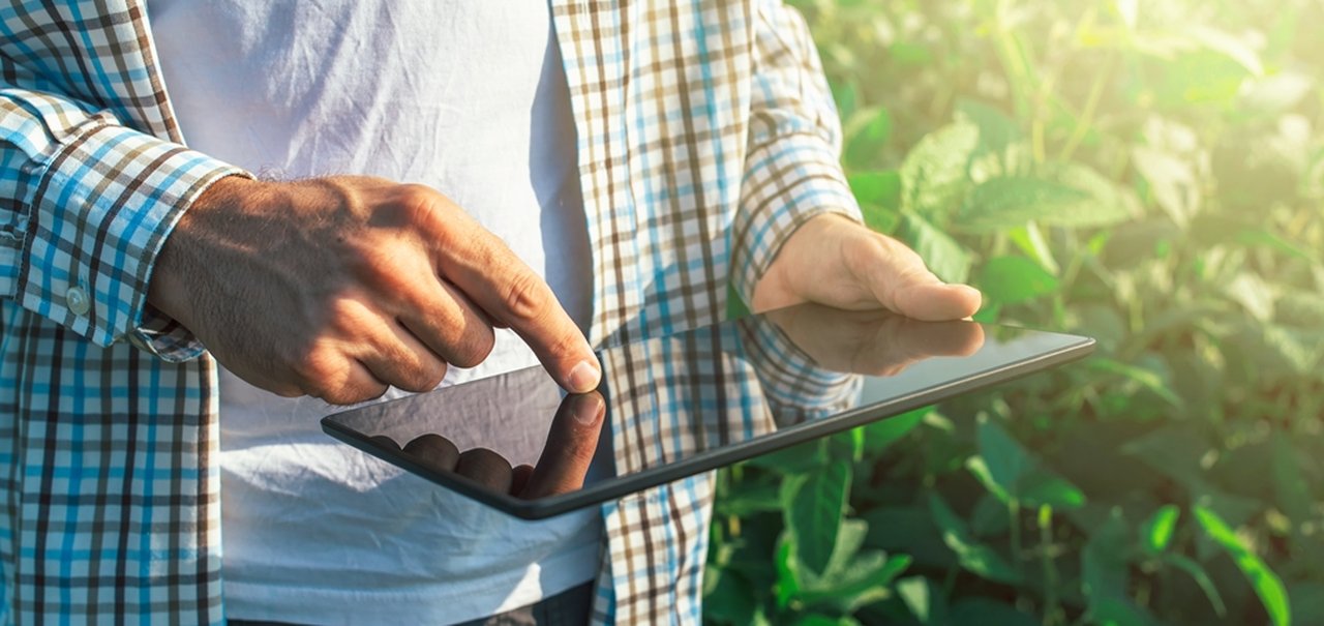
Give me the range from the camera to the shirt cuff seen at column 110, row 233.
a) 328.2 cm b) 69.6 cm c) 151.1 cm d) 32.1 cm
b) 69.6 cm
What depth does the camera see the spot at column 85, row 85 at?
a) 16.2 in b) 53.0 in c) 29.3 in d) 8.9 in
c) 29.3 in
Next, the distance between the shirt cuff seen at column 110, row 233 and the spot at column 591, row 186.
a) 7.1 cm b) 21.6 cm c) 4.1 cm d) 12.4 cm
b) 21.6 cm
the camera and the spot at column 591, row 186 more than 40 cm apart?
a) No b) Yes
b) Yes
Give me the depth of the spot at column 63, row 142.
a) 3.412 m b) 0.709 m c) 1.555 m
b) 0.709 m
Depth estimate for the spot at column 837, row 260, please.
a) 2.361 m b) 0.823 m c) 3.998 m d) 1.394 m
b) 0.823 m
